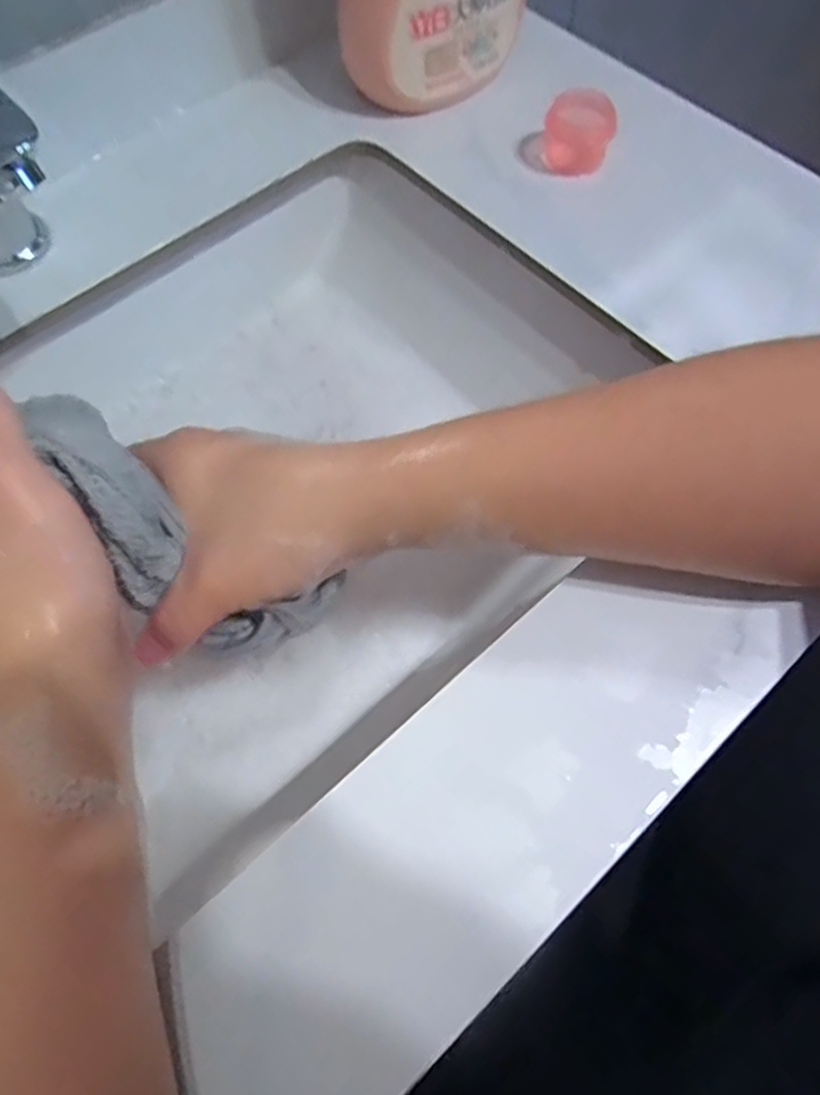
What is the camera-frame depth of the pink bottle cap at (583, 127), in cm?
41.5
